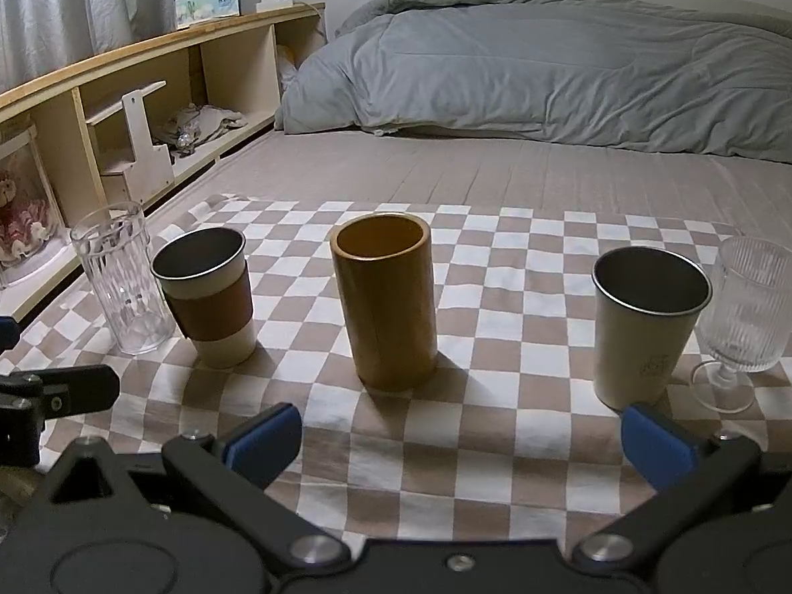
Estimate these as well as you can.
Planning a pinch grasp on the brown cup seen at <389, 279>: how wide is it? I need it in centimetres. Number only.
6.6
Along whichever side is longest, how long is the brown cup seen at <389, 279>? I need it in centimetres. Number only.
13.5
